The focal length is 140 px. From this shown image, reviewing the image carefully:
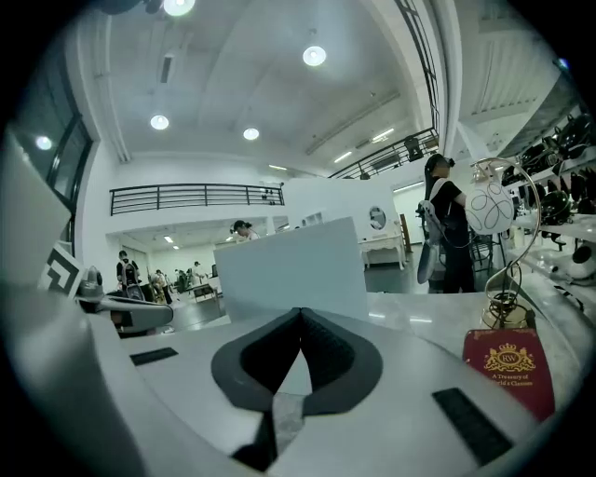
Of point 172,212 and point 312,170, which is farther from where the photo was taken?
point 312,170

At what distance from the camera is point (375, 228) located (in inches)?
129.26

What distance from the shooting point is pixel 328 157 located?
7.73m

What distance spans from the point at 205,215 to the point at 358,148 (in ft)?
26.39

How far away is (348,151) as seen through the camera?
279.91 inches

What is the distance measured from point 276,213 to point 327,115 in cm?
480.5

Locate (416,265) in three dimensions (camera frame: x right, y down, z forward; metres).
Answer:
(2.539, 0.550, 2.563)

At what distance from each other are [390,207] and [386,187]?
510 millimetres

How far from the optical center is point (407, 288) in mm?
1803

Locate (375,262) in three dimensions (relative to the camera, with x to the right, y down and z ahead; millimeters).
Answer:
(1913, 571, 3352)

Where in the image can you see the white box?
[291, 271]

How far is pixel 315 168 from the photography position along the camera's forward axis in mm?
7704

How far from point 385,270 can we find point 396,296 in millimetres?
2861

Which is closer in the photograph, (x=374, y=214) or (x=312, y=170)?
(x=374, y=214)

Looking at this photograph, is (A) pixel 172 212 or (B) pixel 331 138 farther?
(B) pixel 331 138

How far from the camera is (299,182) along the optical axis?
4.92 m

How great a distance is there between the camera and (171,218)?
3.14 m

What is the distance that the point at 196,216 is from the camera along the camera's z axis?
3632 mm
